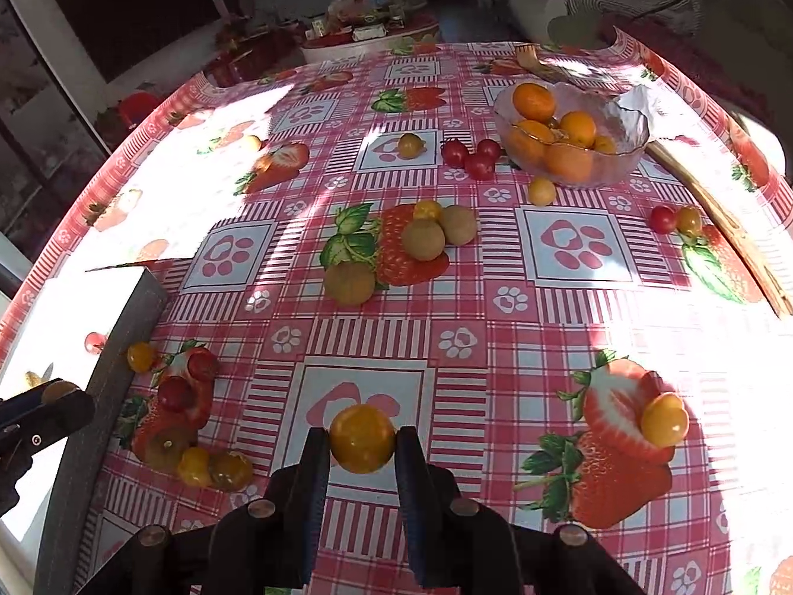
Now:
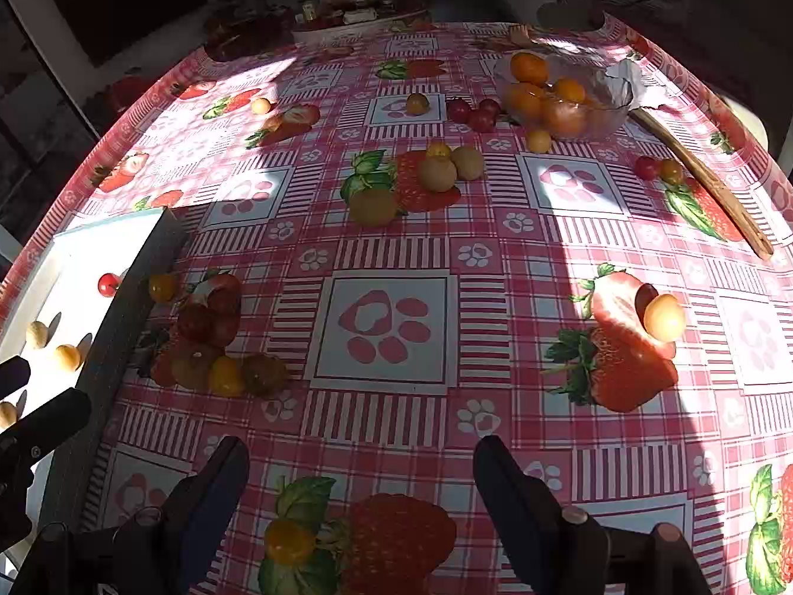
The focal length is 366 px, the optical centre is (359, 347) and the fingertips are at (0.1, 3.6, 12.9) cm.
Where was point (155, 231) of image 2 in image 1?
[135, 292]
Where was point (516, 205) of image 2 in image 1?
[511, 276]
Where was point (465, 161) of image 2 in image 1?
[453, 226]
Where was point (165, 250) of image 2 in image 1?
[146, 314]
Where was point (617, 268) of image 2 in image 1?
[618, 354]
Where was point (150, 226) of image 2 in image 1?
[131, 288]
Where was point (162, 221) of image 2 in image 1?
[142, 282]
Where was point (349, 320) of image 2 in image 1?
[317, 416]
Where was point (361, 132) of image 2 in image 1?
[349, 180]
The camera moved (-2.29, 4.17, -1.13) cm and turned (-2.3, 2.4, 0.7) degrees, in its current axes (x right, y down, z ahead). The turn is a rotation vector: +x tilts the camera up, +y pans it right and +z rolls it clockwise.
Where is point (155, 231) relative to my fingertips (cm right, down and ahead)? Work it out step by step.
In image 1: (135, 292)
Lens distortion: too large to triangulate
Estimated depth ≈ 22.5 cm
Right of the camera ≈ -14.8 cm
Down from the camera ≈ -8.4 cm
From the fingertips = (right, down, depth) - fingertips = (-14.8, -8.4, 22.5) - (0.1, 3.6, 12.9) = (-14.9, -12.0, 9.6) cm
Between the fingers? no
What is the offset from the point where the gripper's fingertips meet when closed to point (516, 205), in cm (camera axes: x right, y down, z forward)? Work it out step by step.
In image 1: (511, 276)
Lens distortion: too large to triangulate
Estimated depth ≈ 20.4 cm
Right of the camera ≈ 10.0 cm
Down from the camera ≈ -9.0 cm
From the fingertips = (right, down, depth) - fingertips = (10.0, -9.0, 20.4) - (0.1, 3.6, 12.9) = (9.9, -12.6, 7.5) cm
Between the fingers? no
